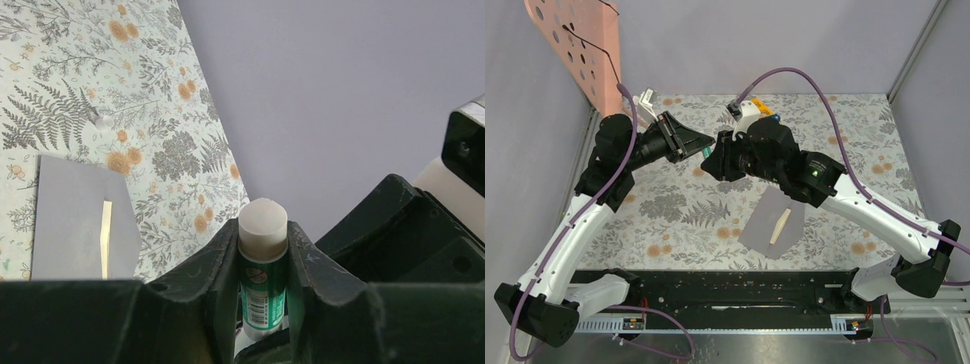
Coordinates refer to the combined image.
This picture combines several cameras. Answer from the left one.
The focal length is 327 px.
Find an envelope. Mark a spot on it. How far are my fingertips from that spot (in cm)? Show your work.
Where the fingertips would meet: at (262, 226), depth ≈ 14.9 cm
Envelope: at (73, 221), depth ≈ 44.9 cm
Forward = object depth - fingertip depth = 44.9 - 14.9 = 30.0 cm
Right of the fingertips ≈ -26.7 cm
Down from the fingertips ≈ 3.1 cm
Total distance = √(forward² + right² + down²) = √(30.0² + (-26.7)² + 3.1²) = 40.3 cm
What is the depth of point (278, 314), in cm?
14.5
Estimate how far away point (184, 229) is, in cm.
64.6
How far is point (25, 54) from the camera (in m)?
0.441
